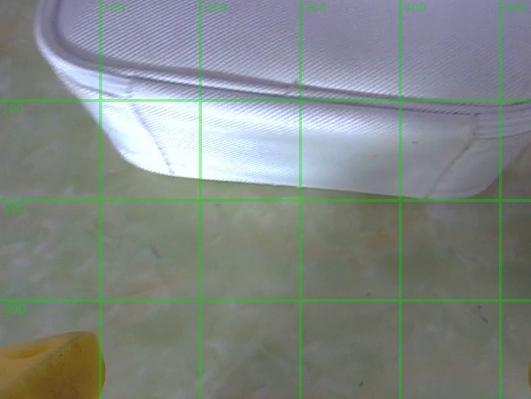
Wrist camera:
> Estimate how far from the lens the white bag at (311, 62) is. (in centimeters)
Roughly 19.5cm.
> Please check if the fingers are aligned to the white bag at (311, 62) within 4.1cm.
yes
